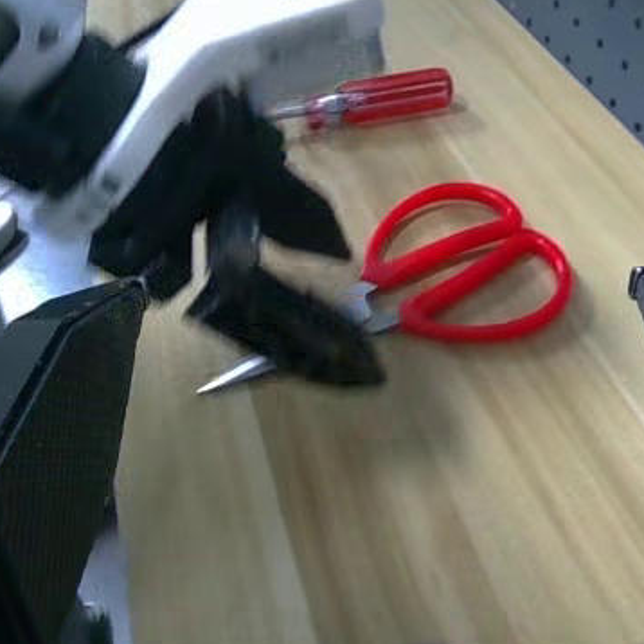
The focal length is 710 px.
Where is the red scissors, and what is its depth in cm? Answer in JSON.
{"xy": [511, 241], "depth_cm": 31.9}
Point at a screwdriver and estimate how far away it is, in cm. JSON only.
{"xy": [403, 94], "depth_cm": 39.8}
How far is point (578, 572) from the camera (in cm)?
22.6
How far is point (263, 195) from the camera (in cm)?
23.1
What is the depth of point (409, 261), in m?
0.314
